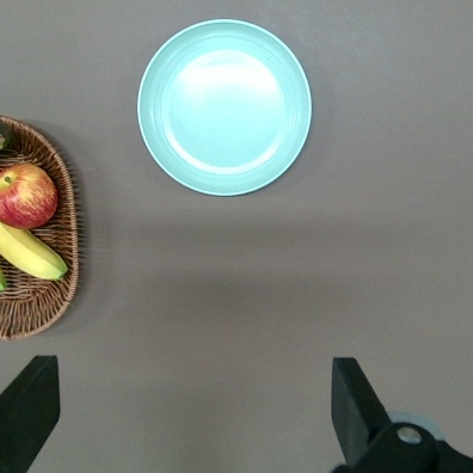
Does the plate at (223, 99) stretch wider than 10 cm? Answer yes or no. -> yes
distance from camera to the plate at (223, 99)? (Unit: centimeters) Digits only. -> 54.0
